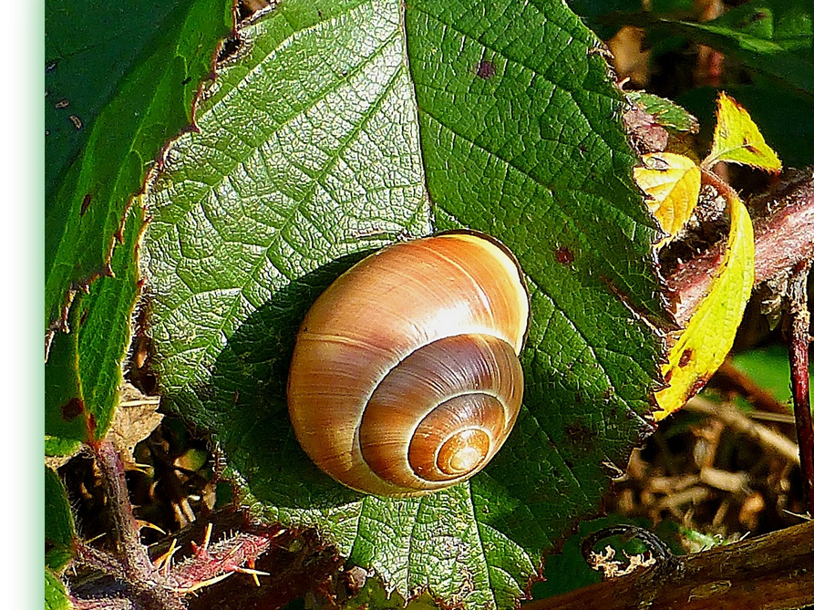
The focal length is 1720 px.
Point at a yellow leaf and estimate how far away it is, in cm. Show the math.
Location: (712, 318)
Edge pixels: (671, 413), (750, 219)
Size in the image = √((750 - 671)² + (413 - 219)²) = 209 px
Physical size ≈ 1.8 cm
Depth = focal length · physical size / size in the image = 1720 · 1.8 / 209 = 14.8 cm
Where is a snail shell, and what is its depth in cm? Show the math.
Location: (412, 365)
Edge pixels: (337, 480), (491, 239)
Size in the image = √((491 - 337)² + (480 - 239)²) = 286 px
Physical size ≈ 2.2 cm
Depth = focal length · physical size / size in the image = 1720 · 2.2 / 286 = 13.2 cm
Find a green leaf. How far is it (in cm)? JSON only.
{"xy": [369, 179], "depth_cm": 13.9}
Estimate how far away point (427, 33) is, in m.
0.14
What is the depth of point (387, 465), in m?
0.14
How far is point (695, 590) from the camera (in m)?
0.14
